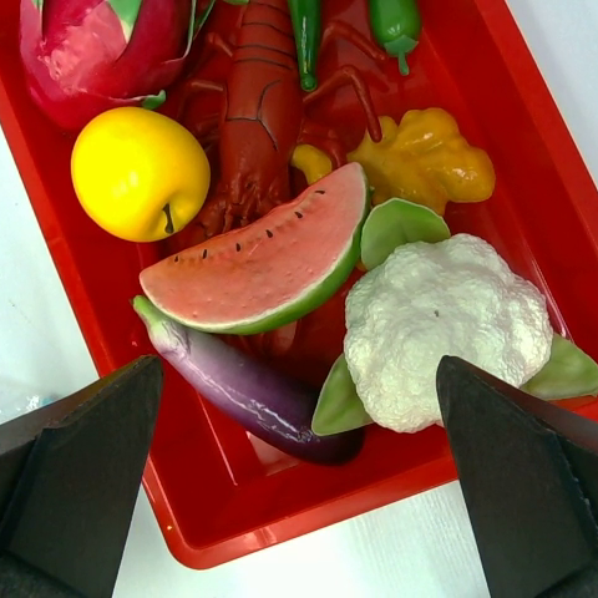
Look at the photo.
Q1. Which of these two is farther away from the gripper's fingertips: the tray at (597, 287) or the white cauliflower?
A1. tray

Q2. Which of the two, the pink dragon fruit at (100, 51) or the red lobster, is farther from the gripper's fingertips right now?
A2. pink dragon fruit

